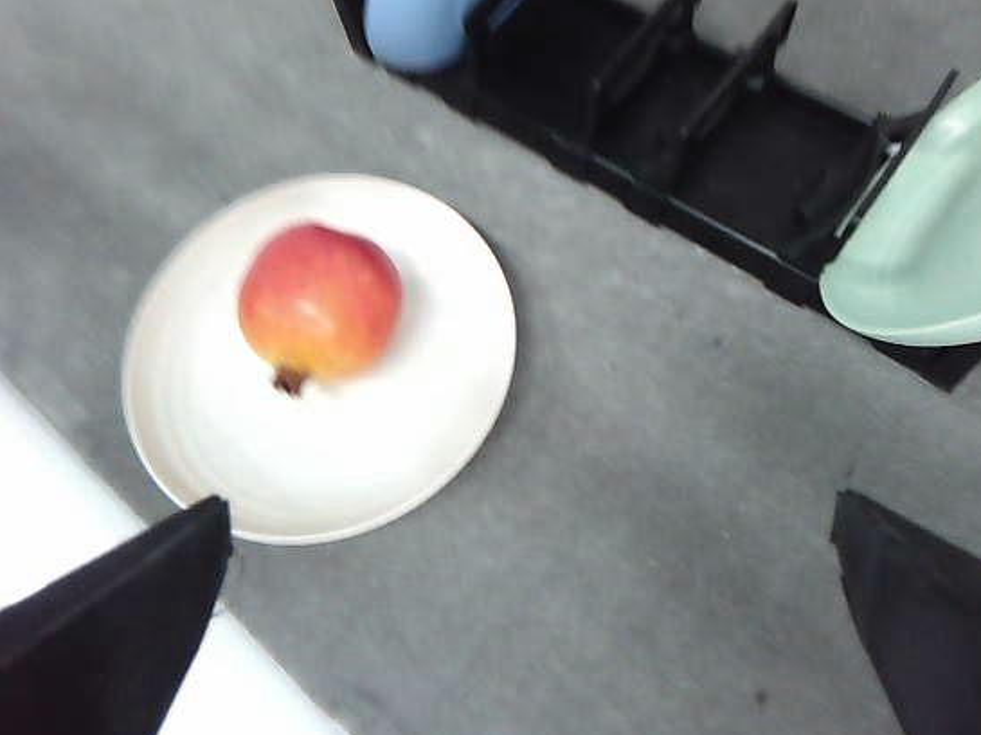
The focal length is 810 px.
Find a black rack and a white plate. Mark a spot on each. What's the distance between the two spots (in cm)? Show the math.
Black rack: at (647, 94), depth ≈ 48.3 cm
White plate: at (326, 463), depth ≈ 41.5 cm
Offset in the image plane ≈ 27.0 cm
Depth offset = 48.3 - 41.5 = 6.8 cm
Distance = √(offset in the image plane² + depth offset²) = √(27.0² + 6.8²) = 27.8 cm
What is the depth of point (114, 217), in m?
0.493
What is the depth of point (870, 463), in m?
0.394
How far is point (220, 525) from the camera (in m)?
0.115
